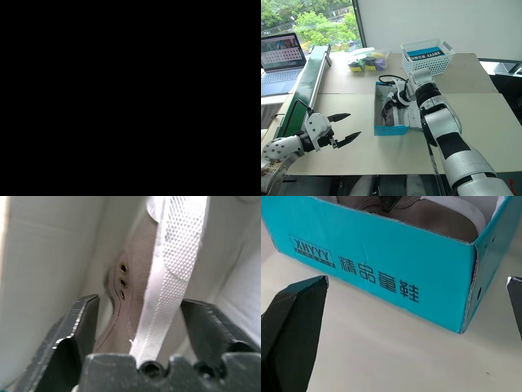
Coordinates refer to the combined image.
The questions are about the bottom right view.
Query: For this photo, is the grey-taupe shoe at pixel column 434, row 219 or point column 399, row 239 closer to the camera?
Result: point column 399, row 239
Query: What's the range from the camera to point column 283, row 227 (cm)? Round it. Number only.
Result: 26
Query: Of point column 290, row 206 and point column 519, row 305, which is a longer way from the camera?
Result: point column 290, row 206
